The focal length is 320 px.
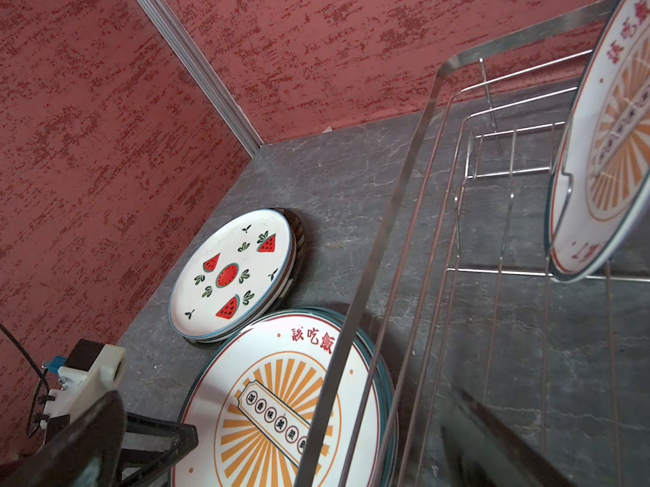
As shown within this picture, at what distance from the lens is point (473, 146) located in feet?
1.386

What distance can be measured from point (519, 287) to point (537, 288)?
1.2 centimetres

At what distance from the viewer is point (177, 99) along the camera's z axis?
0.656 m

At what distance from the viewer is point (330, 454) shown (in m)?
0.270

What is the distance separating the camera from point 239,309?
0.398 metres

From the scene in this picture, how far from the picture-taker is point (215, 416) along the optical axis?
326 mm

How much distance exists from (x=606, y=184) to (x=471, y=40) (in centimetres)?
32.4

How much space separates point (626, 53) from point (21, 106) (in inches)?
28.29

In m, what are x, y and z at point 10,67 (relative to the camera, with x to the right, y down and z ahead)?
(-0.502, -0.264, 0.438)

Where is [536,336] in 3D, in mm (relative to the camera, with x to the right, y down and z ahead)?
(153, 63, 269)

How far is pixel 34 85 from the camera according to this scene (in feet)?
1.524

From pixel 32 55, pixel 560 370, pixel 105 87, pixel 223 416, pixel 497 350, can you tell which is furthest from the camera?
pixel 105 87

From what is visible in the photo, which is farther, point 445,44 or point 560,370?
point 445,44

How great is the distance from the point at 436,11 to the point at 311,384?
45.3 cm

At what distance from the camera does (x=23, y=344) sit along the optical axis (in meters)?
0.485

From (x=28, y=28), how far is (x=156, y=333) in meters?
0.517

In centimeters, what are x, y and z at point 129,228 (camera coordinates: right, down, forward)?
(-39.4, -2.8, 60.2)

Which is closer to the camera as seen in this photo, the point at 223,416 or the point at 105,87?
the point at 223,416

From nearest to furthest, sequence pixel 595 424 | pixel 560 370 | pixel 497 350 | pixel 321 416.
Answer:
pixel 321 416, pixel 595 424, pixel 560 370, pixel 497 350

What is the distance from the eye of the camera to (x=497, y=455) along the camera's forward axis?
0.078m

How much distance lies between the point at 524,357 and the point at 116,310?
64.7cm

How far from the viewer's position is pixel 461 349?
0.287 meters

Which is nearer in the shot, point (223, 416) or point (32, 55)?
point (223, 416)
